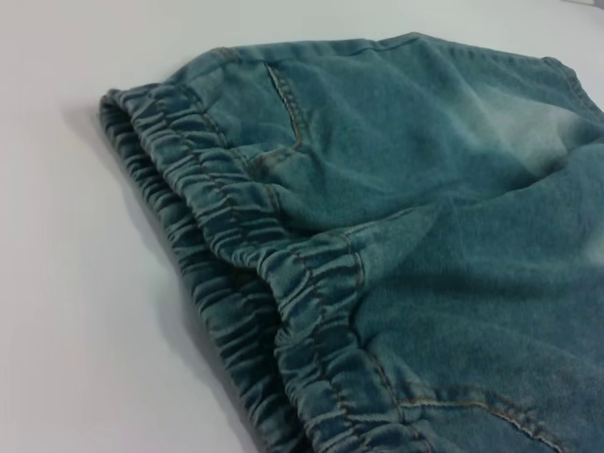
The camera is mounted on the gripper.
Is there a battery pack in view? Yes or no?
No.

Where in the image can you see the waistband?
(237, 256)

